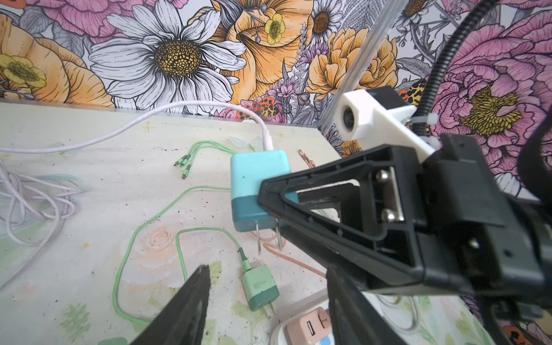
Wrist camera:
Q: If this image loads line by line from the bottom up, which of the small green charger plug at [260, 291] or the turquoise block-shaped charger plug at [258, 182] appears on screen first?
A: the small green charger plug
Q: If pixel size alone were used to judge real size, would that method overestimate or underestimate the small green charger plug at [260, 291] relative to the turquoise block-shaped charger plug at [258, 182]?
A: underestimate
